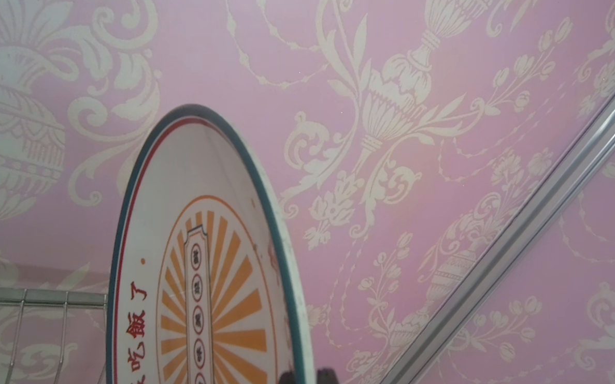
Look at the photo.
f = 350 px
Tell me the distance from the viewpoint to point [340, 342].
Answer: Approximately 0.519 m
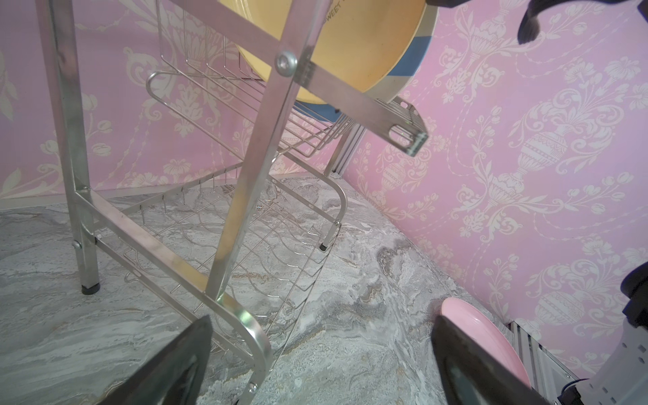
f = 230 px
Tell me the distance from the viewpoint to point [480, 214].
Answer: Approximately 0.685 m
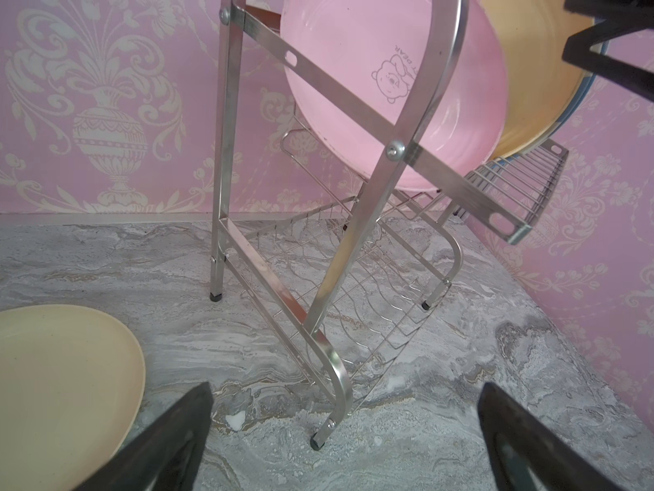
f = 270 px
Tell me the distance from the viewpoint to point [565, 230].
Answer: Approximately 0.654 m
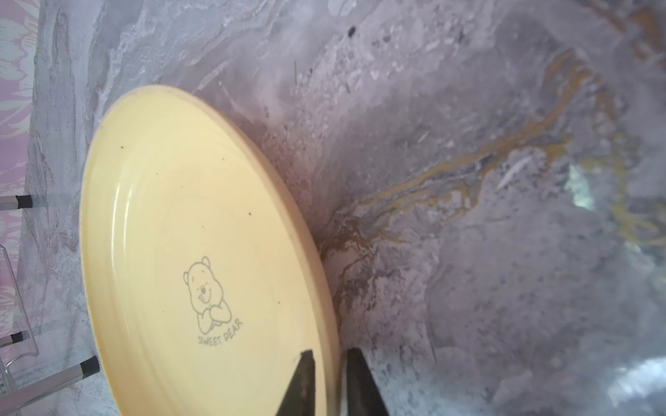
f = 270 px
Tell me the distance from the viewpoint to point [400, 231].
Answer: Approximately 0.092 m
